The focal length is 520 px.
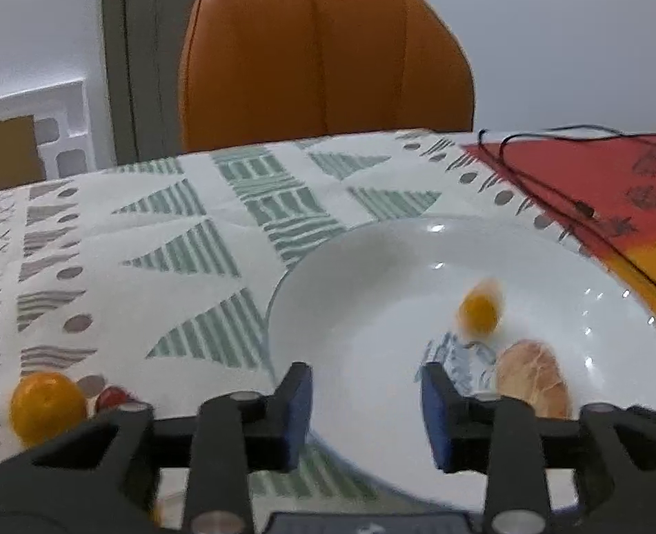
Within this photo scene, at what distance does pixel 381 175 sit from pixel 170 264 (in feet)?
0.687

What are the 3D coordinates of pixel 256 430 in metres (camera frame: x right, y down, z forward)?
(-0.015, 0.034, 0.102)

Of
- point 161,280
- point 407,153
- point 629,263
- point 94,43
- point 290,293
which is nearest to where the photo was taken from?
point 290,293

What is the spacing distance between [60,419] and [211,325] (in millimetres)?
106

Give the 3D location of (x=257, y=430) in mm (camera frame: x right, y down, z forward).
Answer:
(-15, 33, 102)

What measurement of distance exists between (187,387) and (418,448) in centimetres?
11.7

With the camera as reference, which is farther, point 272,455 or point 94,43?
point 94,43

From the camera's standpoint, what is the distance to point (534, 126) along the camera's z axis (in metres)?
1.074

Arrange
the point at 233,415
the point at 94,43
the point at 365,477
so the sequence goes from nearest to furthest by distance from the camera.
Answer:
the point at 233,415
the point at 365,477
the point at 94,43

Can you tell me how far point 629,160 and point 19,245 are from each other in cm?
66.3

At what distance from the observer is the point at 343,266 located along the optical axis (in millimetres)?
296

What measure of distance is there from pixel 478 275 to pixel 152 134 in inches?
60.97

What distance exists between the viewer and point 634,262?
1.217 ft

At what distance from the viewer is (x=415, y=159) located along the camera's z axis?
1.588 ft

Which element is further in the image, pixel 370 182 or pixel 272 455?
pixel 370 182

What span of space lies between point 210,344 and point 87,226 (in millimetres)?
175

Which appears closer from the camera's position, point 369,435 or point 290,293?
point 369,435

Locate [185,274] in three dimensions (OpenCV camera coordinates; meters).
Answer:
(-0.093, 0.005, 0.325)

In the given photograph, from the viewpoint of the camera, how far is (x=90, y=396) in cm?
24.2

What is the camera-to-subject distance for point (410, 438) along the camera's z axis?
0.229m

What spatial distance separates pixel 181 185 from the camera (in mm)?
434

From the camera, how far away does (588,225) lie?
417mm

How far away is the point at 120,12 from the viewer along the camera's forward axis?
136.3 cm
